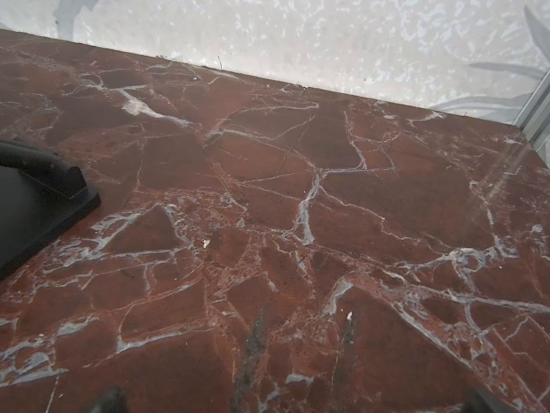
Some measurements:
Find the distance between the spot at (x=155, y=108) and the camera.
32.6 cm.
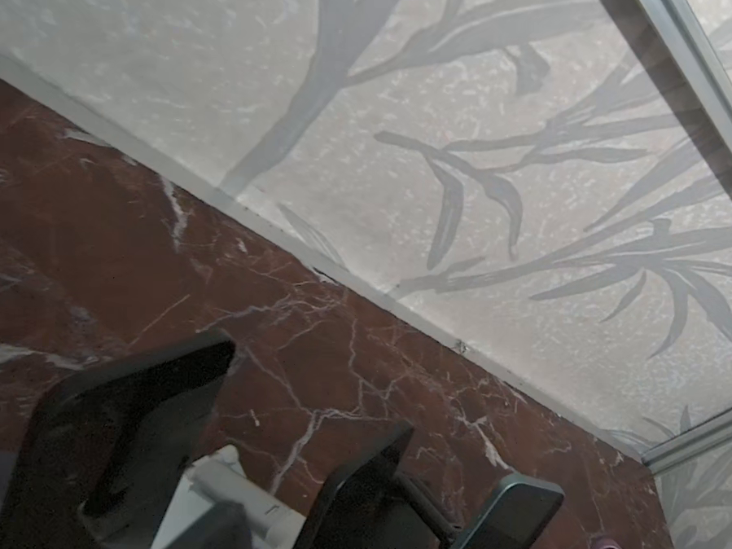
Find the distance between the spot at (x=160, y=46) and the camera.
46.8 cm.
